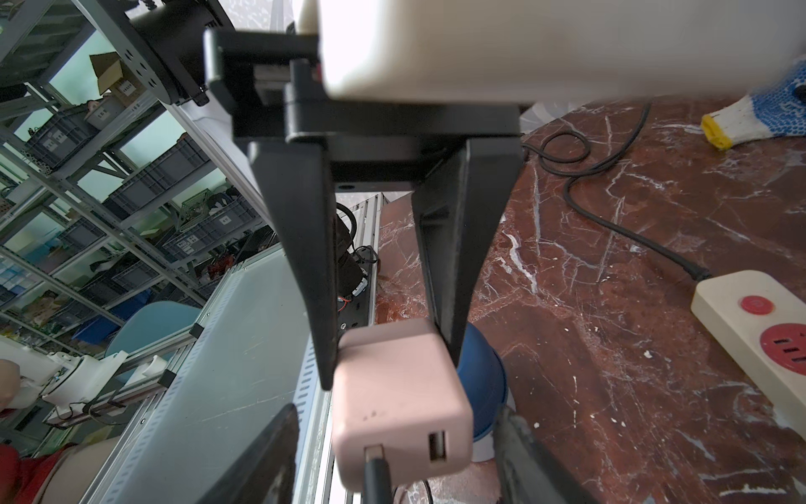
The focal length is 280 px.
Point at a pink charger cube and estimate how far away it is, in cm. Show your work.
Position in the image: (392, 392)
Edge pixels: (332, 419), (463, 387)
Span in pixels = sqrt((463 - 332)**2 + (419 - 387)**2) = 135 px
Real span ~ 3.9 cm
Distance = focal length * real span / span in pixels = 280 * 3.9 / 135 = 8.1 cm
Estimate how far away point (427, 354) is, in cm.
9.8
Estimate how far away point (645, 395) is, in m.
0.234
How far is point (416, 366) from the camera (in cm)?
9.3
